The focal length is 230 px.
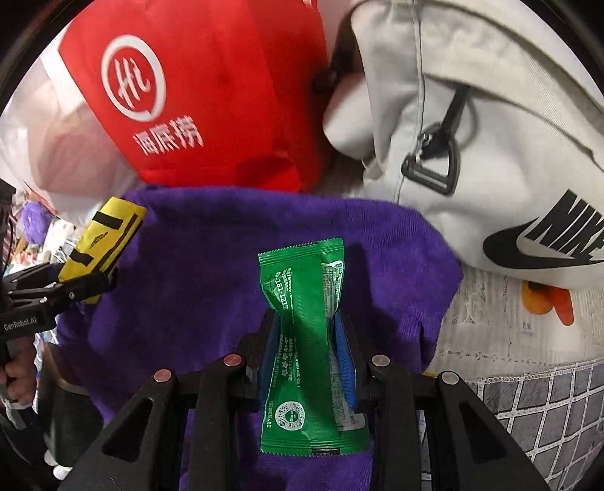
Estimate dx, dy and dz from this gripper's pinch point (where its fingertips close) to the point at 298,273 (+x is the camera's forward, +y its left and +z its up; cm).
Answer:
(0.6, 0.6, 2.7)

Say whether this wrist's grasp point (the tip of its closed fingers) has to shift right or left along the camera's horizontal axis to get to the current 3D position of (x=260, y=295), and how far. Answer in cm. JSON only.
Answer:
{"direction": "left", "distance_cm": 3.4}

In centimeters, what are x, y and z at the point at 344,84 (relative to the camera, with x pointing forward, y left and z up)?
(13.6, -2.8, 12.7)

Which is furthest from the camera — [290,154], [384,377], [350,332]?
[290,154]

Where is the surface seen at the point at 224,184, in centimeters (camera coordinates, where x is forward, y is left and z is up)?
(18.6, 7.2, 6.3)

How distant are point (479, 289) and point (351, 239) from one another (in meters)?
0.109

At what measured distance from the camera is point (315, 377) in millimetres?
102

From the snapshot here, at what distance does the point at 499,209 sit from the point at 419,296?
0.226 ft

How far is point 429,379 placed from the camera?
0.223ft

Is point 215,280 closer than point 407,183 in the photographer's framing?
No

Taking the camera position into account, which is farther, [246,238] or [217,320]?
[246,238]

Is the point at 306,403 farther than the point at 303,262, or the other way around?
the point at 303,262

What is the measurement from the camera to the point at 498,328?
12.1 cm

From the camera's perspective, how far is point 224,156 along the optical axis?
15.8 centimetres

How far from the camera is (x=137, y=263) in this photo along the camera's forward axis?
0.648ft

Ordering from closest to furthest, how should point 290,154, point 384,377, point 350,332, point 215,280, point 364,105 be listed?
point 384,377 < point 350,332 < point 364,105 < point 290,154 < point 215,280

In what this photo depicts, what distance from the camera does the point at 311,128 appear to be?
15.7cm

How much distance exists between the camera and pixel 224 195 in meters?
0.176

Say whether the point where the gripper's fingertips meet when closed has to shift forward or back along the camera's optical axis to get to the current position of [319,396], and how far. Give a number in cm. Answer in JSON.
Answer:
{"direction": "back", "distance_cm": 3.3}

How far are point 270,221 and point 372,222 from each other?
0.076m

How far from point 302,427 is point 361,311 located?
0.248 feet

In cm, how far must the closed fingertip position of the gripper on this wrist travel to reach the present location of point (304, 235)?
6.6

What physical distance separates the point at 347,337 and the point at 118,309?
224 mm

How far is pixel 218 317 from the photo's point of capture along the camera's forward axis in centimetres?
15.6

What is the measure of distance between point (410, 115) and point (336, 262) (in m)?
0.099

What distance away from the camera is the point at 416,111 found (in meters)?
0.100

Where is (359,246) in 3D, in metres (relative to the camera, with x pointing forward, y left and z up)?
(0.152, -0.035, 0.007)
